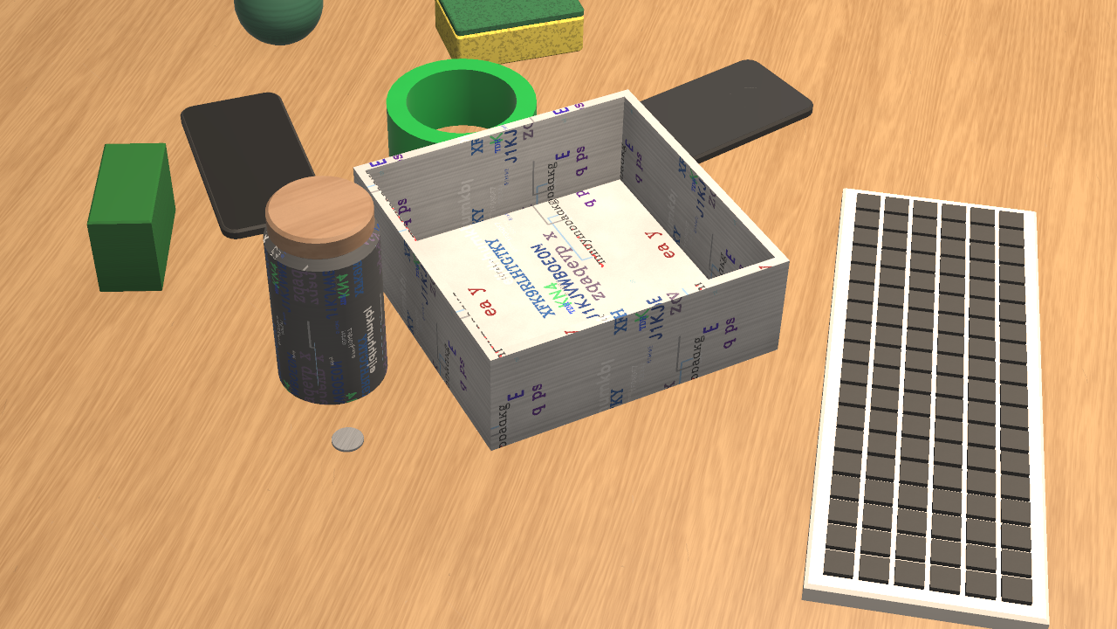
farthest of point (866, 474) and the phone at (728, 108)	The phone at (728, 108).
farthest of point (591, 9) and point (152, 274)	Point (591, 9).
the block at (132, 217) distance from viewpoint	44 inches.
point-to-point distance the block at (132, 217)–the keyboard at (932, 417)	20 inches.
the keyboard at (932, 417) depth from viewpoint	42 inches.
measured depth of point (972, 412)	42 inches.
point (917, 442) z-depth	41 inches.
